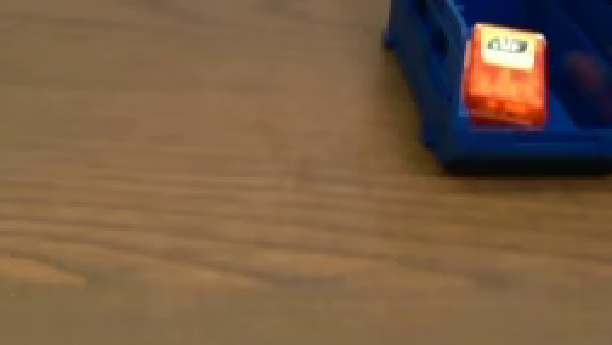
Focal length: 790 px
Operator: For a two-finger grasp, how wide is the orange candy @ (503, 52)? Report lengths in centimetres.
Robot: 3.9 cm
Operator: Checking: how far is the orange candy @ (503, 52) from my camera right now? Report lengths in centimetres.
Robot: 39.7 cm
